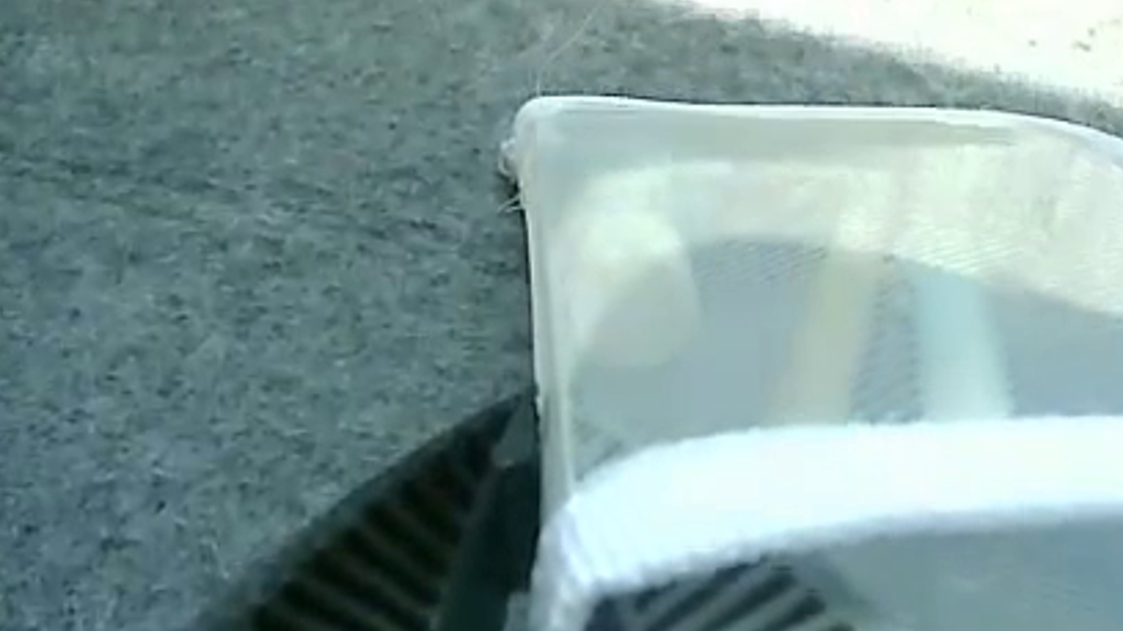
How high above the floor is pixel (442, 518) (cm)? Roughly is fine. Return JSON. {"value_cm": 16}
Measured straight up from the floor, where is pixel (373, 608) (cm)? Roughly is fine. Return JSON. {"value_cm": 17}
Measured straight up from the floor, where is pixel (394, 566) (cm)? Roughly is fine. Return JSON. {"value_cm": 17}
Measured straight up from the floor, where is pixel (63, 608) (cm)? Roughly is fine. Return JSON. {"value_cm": 0}
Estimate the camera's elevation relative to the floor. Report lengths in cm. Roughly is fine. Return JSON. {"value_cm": 28}
